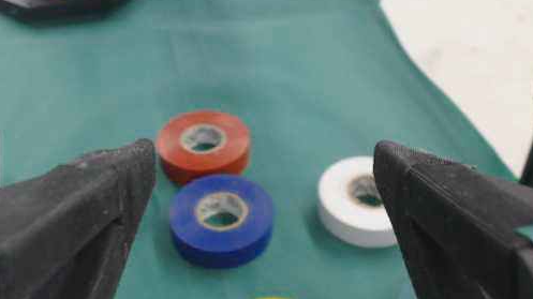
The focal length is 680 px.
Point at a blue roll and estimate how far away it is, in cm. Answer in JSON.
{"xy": [223, 212], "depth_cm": 50.9}
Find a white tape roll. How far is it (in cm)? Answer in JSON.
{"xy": [352, 210], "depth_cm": 49.0}
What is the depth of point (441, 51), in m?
2.200
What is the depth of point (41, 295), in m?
0.131
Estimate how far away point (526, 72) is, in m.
2.119
